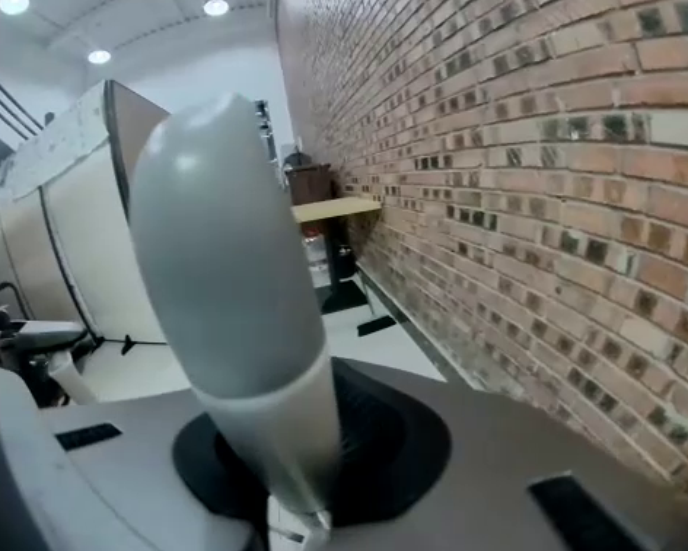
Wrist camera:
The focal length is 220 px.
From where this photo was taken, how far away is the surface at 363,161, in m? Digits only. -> 1.3
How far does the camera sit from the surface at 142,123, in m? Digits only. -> 0.9
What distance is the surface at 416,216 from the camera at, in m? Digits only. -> 0.9
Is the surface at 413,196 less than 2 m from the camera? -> Yes.
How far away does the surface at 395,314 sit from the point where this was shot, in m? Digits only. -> 1.4
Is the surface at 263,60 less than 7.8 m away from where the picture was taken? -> Yes.
